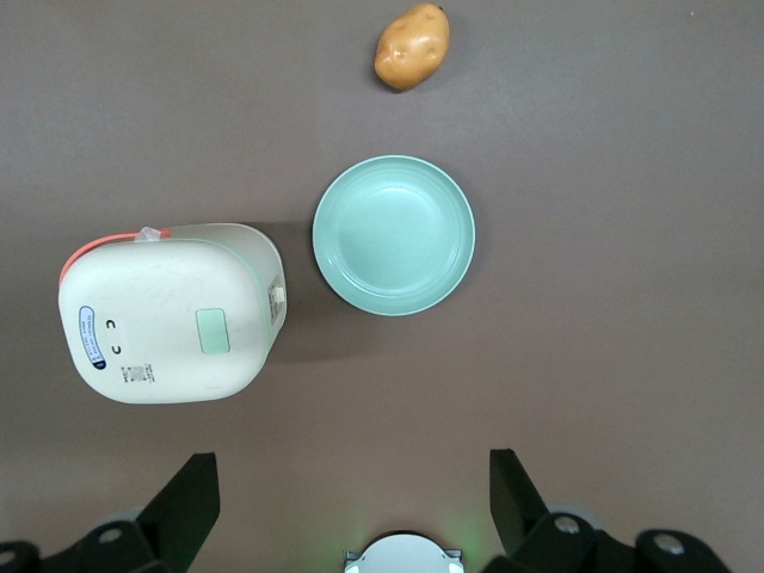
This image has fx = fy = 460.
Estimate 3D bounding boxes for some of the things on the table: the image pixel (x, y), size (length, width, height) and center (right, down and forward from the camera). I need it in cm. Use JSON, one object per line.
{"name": "white rice cooker", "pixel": [192, 313], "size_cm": [18.2, 15.9, 18.6], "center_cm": [-20.4, 1.0, 51.4]}
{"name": "turquoise plate", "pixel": [394, 235], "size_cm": [19.4, 19.4, 1.9], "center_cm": [1.5, -6.2, 58.0]}

